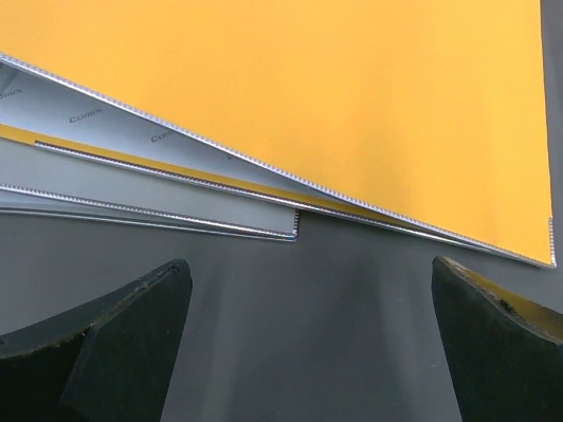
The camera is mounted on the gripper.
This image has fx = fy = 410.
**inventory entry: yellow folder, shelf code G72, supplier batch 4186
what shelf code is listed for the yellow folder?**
shelf code G72

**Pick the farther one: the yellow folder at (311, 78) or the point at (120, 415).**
the yellow folder at (311, 78)

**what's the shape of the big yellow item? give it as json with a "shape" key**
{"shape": "rectangular"}

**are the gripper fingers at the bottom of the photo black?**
yes, they're black

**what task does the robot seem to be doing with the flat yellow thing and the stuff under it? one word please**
organizing

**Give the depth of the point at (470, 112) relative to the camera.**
203 millimetres

